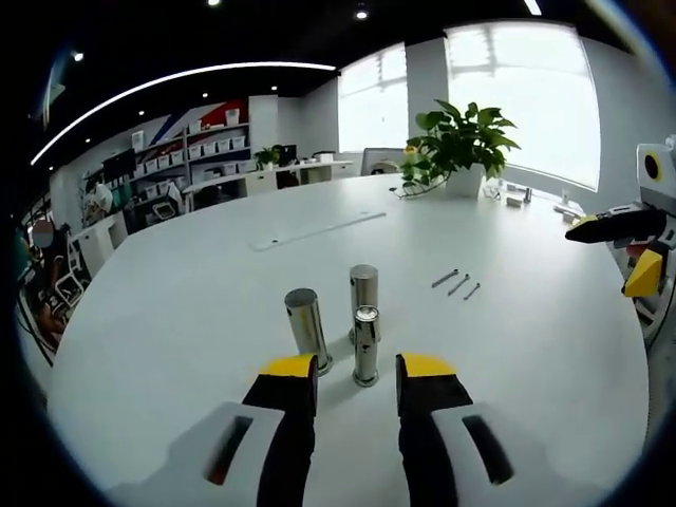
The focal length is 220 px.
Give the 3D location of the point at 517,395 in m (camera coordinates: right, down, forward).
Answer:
(0.120, 0.100, 0.105)

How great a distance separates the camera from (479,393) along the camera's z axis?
117 mm

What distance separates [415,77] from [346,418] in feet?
10.960

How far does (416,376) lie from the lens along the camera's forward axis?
3.26 inches

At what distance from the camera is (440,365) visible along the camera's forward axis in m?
0.089

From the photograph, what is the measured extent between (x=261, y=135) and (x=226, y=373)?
553.1cm

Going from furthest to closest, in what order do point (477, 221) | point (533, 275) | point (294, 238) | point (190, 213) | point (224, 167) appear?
point (224, 167) → point (190, 213) → point (477, 221) → point (294, 238) → point (533, 275)

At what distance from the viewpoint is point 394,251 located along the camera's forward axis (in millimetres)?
324

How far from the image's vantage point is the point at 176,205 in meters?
2.893

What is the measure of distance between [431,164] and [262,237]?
576mm

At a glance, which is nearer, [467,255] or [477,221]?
[467,255]

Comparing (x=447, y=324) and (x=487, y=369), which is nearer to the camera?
(x=487, y=369)

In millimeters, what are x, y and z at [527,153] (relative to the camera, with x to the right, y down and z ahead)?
(1768, -1048, 1550)

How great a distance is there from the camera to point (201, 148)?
3.557 m

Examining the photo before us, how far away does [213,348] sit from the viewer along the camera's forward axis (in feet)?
0.525

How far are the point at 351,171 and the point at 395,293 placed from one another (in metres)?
3.488

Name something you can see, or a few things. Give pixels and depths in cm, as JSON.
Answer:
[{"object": "short pin", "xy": [365, 343], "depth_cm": 11.8}]

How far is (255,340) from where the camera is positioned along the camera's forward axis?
173 mm
